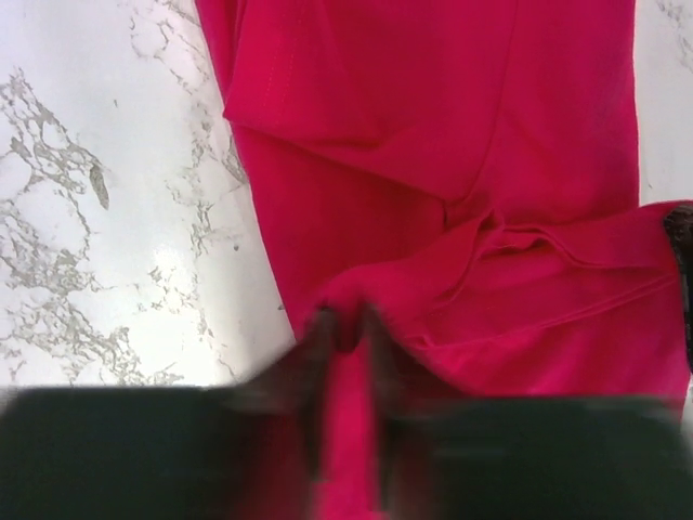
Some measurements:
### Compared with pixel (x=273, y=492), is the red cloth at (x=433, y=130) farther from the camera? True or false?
true

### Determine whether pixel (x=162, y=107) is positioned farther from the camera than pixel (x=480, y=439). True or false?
true

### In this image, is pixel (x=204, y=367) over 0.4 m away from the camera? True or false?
false

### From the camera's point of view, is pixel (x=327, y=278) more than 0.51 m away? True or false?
false

